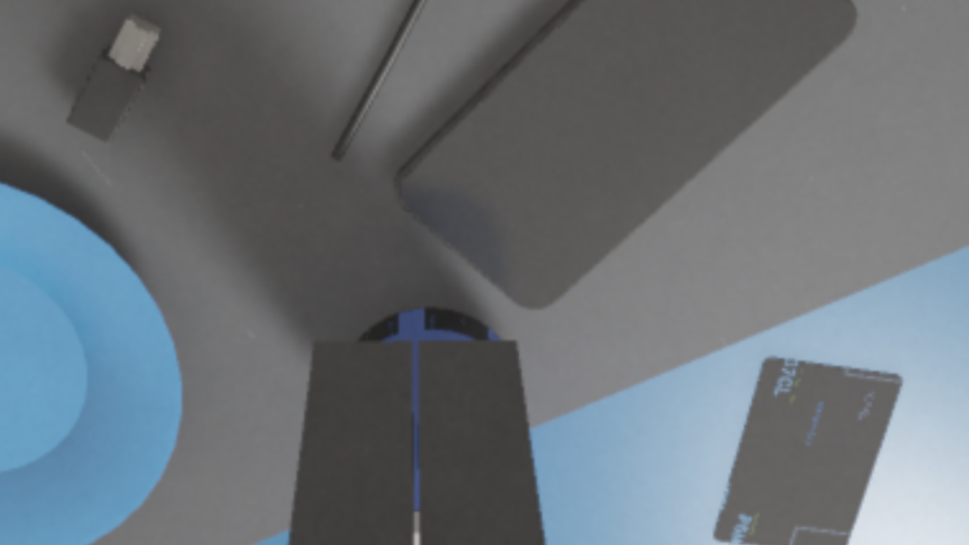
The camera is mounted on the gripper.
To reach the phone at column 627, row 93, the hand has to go right.
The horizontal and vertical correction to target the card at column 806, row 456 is 15 centimeters right and 21 centimeters down.
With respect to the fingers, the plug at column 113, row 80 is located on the left.
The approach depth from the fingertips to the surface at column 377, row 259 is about 28 centimeters.
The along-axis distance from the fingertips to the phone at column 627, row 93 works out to 27 centimeters.
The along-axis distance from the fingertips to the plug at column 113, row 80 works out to 27 centimeters.
